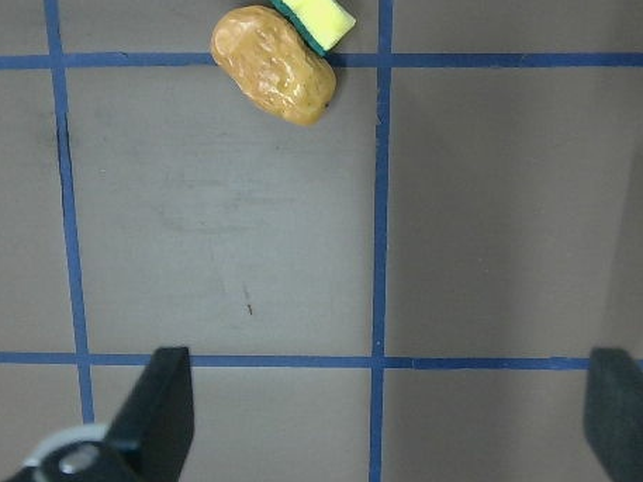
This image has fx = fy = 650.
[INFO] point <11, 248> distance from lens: 50.4 centimetres
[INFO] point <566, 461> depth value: 51.6 centimetres
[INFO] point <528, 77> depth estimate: 46.3 centimetres
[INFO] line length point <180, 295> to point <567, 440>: 32.2 centimetres
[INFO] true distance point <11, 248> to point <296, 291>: 22.0 centimetres
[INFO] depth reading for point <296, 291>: 50.2 centimetres
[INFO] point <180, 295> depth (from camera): 50.7 centimetres
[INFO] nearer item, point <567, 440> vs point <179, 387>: point <179, 387>
